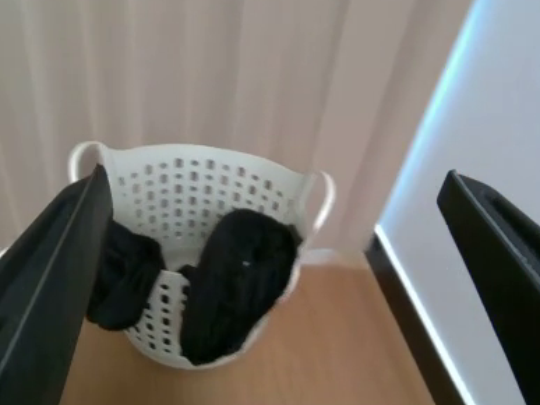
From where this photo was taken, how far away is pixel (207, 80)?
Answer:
0.869 m
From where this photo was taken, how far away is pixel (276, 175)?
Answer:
0.967 m
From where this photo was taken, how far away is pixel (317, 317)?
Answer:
1.098 m
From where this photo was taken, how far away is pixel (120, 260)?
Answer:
0.696 m
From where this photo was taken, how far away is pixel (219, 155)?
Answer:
0.997 m
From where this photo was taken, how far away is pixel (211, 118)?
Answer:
0.933 m
